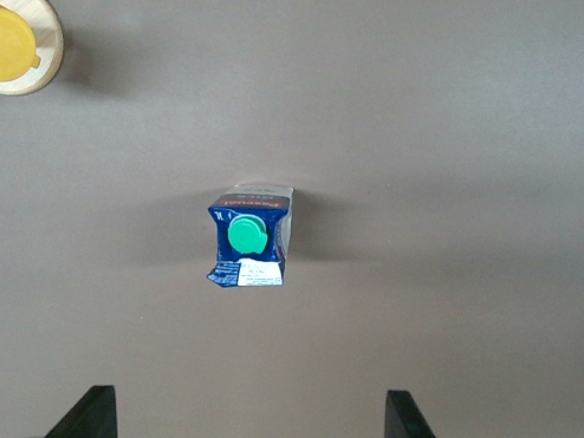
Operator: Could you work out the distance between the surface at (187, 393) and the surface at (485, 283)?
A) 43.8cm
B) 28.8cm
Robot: A
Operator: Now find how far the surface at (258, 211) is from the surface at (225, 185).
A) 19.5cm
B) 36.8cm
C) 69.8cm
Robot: A
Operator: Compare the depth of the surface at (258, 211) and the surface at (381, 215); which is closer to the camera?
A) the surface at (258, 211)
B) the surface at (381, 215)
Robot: A
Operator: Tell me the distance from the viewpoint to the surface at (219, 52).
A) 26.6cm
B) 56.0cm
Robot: B
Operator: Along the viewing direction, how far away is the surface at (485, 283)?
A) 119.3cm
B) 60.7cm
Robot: B
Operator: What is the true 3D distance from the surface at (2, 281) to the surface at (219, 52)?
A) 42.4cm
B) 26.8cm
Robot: A
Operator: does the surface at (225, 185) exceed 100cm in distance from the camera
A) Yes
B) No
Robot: B
